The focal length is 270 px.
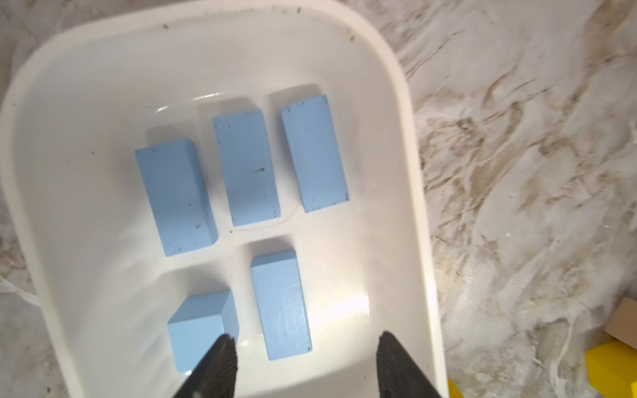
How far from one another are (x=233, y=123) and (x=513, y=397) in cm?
28.1

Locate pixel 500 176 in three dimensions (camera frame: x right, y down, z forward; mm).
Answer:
(125, -15, 195)

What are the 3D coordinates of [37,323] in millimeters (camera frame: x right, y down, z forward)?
(-182, 75, 172)

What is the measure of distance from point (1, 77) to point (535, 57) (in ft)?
1.080

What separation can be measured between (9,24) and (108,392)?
19.4 cm

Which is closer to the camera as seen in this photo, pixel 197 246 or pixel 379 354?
pixel 379 354

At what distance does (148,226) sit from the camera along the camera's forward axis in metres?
0.167

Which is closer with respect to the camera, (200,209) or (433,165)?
(200,209)

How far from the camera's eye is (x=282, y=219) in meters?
0.178

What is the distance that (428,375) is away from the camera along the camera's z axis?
14.3 centimetres

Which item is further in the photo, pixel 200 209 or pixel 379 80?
pixel 200 209

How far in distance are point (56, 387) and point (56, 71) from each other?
197 mm

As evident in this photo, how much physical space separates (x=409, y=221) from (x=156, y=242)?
0.495 ft

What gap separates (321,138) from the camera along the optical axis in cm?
15.9

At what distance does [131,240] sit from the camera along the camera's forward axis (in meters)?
0.158

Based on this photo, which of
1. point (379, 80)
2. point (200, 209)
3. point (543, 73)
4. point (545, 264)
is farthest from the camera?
point (545, 264)

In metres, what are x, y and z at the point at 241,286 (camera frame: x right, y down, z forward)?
(-0.052, 0.054, 0.182)

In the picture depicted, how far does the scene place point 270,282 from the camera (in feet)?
0.552

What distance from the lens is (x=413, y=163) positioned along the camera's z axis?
0.386ft

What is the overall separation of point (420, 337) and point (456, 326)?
0.083m

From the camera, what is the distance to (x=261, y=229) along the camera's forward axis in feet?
0.582

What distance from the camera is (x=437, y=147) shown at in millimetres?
186

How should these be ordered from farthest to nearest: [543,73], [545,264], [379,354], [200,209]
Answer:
[545,264], [543,73], [200,209], [379,354]
